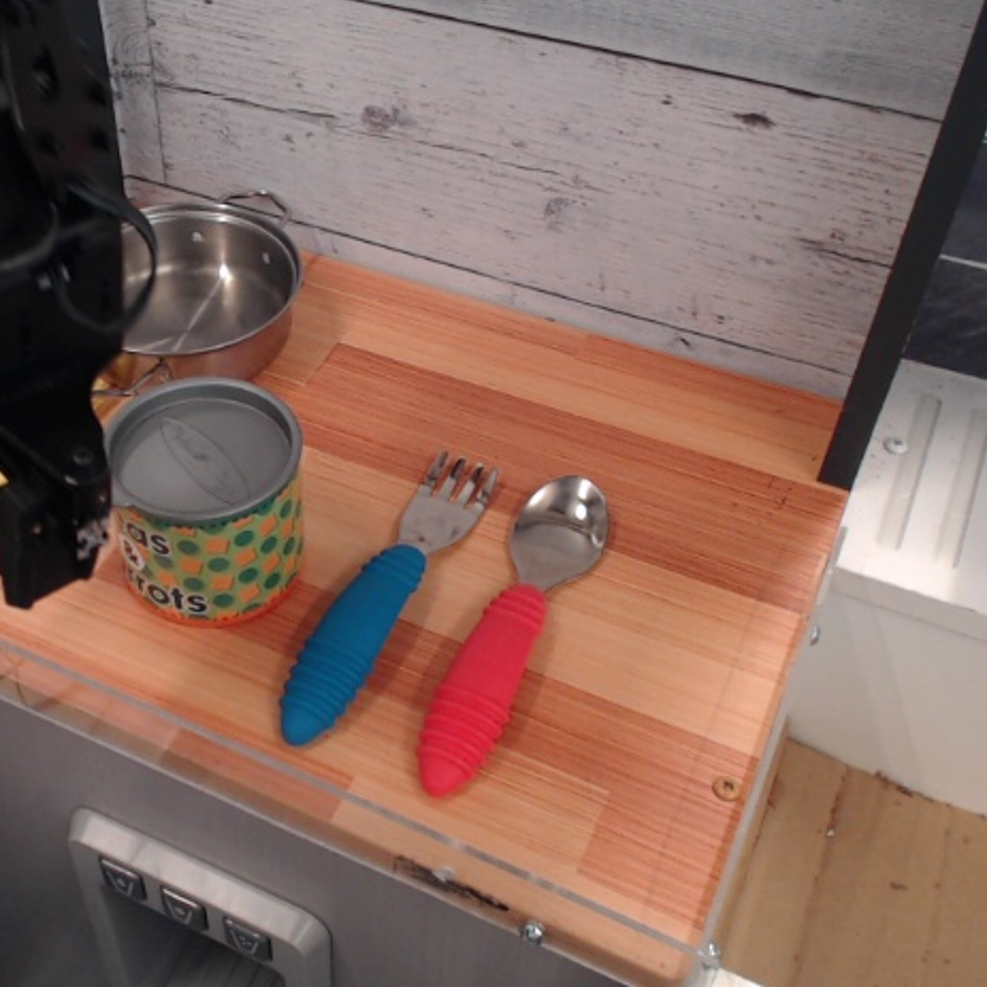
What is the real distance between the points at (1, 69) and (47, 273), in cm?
5.0
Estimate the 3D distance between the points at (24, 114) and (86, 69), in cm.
2.7
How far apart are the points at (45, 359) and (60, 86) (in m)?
0.075
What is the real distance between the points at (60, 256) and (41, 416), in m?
0.041
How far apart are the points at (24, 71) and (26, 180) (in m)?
0.035
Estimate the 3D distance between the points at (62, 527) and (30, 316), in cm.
5.4
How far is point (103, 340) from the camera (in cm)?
34.7
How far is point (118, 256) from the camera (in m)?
0.333
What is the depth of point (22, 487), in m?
0.330
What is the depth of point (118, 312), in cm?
34.5
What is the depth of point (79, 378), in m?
0.341
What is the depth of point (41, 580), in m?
0.363
